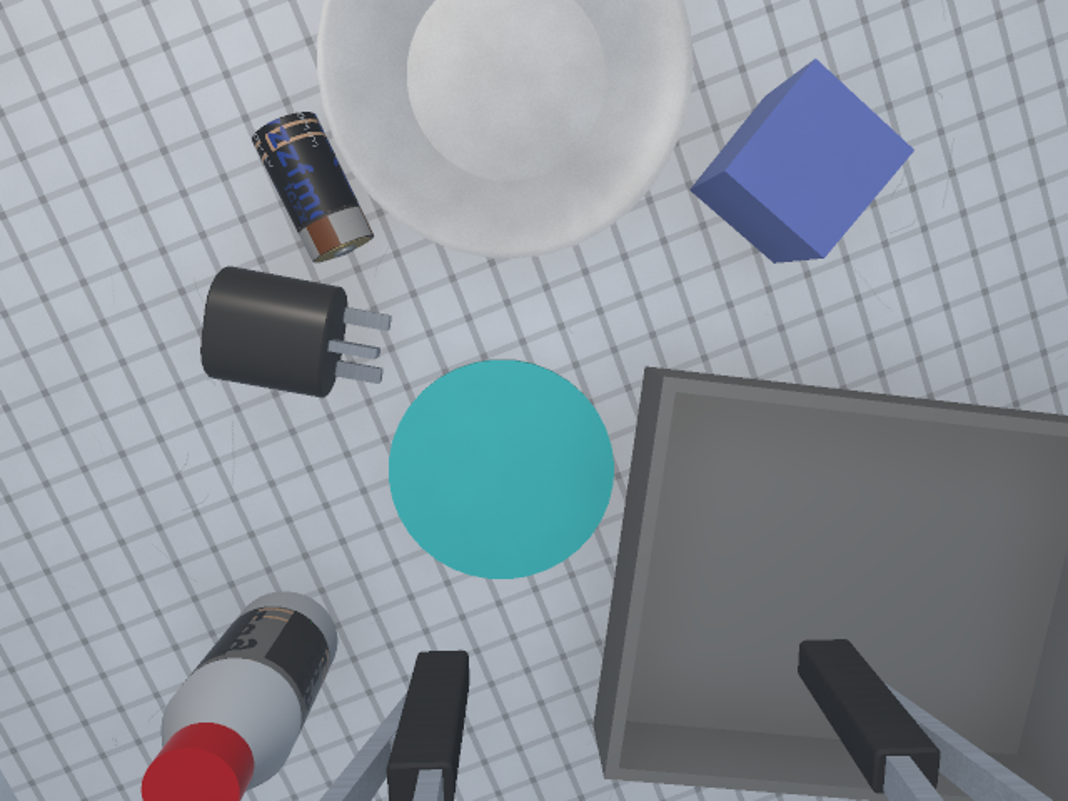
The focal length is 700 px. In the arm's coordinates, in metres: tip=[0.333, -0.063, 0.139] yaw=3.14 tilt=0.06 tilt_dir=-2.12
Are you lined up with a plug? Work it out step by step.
Plug: at (284, 332)
Going straight down, the gripper lands at: (565, 464)
Gap right in the picture ~ -0.105 m
Gap up in the picture ~ 0.062 m
Picture right, in the arm's axes = (cos(yaw), sin(yaw)) = (cos(3.14), sin(3.14)) = (-1.000, 0.002)
Picture up, in the arm's axes = (-sin(yaw), cos(yaw)) = (-0.002, -1.000)
Move = gap right * picture right + gap up * picture up = -0.105 * (-1.000, 0.002) + 0.062 * (-0.002, -1.000) = (0.105, -0.062) m
New position = tip + move = (0.333, -0.063) + (0.105, -0.062) = (0.438, -0.125) m
Length of the move = sqrt(0.105**2 + (-0.062)**2) = 0.122 m
Lined up (within 0.02 m)? 0.122 >= 0.02, so no
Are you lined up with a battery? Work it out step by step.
Battery: at (312, 186)
Going straight down, the gripper lands at: (565, 464)
Gap right in the picture ~ -0.092 m
Gap up in the picture ~ 0.115 m
Picture right, in the arm's axes = (cos(yaw), sin(yaw)) = (cos(3.14), sin(3.14)) = (-1.000, 0.002)
Picture up, in the arm's axes = (-sin(yaw), cos(yaw)) = (-0.002, -1.000)
Move = gap right * picture right + gap up * picture up = -0.092 * (-1.000, 0.002) + 0.115 * (-0.002, -1.000) = (0.092, -0.115) m
New position = tip + move = (0.333, -0.063) + (0.092, -0.115) = (0.425, -0.178) m
Length of the move = sqrt(0.092**2 + (-0.115)**2) = 0.147 m
Lined up (within 0.02 m)? 0.147 >= 0.02, so no
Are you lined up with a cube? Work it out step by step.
Cube: at (801, 167)
Going straight down, the gripper lands at: (565, 464)
Gap right in the picture ~ 0.081 m
Gap up in the picture ~ 0.113 m
Picture right, in the arm's axes = (cos(yaw), sin(yaw)) = (cos(3.14), sin(3.14)) = (-1.000, 0.002)
Picture up, in the arm's axes = (-sin(yaw), cos(yaw)) = (-0.002, -1.000)
Move = gap right * picture right + gap up * picture up = 0.081 * (-1.000, 0.002) + 0.113 * (-0.002, -1.000) = (-0.081, -0.113) m
New position = tip + move = (0.333, -0.063) + (-0.081, -0.113) = (0.252, -0.176) m
Length of the move = sqrt((-0.081)**2 + (-0.113)**2) = 0.139 m
Lined up (within 0.02 m)? 0.139 >= 0.02, so no
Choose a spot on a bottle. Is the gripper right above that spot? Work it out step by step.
Bottle: at (244, 703)
Going straight down, the gripper lands at: (565, 464)
Gap right in the picture ~ -0.116 m
Gap up in the picture ~ -0.060 m
Picture right, in the arm's axes = (cos(yaw), sin(yaw)) = (cos(3.14), sin(3.14)) = (-1.000, 0.002)
Picture up, in the arm's axes = (-sin(yaw), cos(yaw)) = (-0.002, -1.000)
Move = gap right * picture right + gap up * picture up = -0.116 * (-1.000, 0.002) + (-0.060) * (-0.002, -1.000) = (0.116, 0.060) m
New position = tip + move = (0.333, -0.063) + (0.116, 0.060) = (0.449, -0.003) m
Length of the move = sqrt(0.116**2 + 0.060**2) = 0.131 m
Lined up (within 0.02 m)? 0.131 >= 0.02, so no
